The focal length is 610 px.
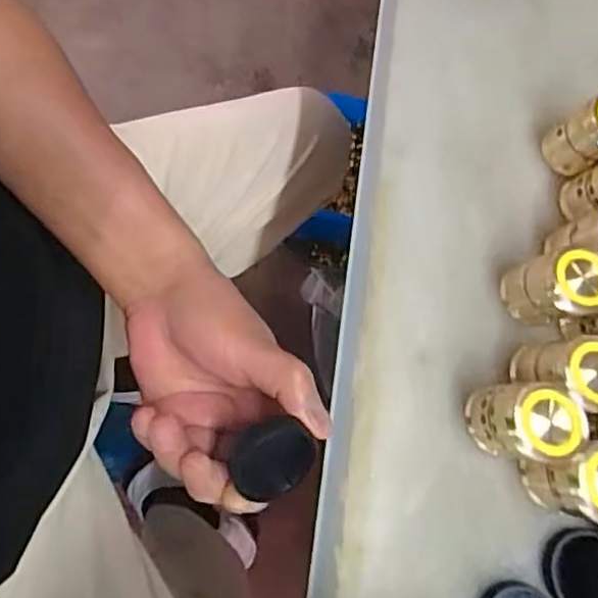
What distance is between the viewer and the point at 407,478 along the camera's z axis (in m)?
0.41

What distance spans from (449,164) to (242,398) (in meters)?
0.21

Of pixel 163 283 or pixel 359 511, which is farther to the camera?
pixel 359 511

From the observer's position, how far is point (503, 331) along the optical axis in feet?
1.42

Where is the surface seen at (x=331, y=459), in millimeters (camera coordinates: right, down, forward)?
(15, 91, 410)

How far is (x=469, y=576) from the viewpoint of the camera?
40.2 cm

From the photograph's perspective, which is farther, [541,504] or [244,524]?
[244,524]

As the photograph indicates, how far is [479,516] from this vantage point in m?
0.41

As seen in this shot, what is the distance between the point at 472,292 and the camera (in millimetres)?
429

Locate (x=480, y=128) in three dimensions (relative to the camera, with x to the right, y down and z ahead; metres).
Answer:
(0.127, -0.126, 0.446)

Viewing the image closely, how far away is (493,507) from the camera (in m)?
0.41

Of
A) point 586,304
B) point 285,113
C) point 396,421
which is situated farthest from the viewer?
point 285,113

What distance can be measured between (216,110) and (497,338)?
0.36m

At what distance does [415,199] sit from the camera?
1.415 feet

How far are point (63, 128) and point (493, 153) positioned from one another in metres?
0.29

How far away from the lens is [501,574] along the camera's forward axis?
40.4 centimetres

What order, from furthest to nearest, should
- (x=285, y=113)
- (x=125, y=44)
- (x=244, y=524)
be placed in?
(x=125, y=44) > (x=244, y=524) > (x=285, y=113)

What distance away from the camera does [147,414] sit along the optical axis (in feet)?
1.02

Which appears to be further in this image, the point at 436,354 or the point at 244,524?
the point at 244,524

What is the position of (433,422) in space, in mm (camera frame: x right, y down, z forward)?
(77, 69, 418)

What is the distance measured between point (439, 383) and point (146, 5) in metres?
1.18

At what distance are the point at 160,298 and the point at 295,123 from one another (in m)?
0.33

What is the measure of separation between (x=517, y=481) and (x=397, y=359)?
95 mm
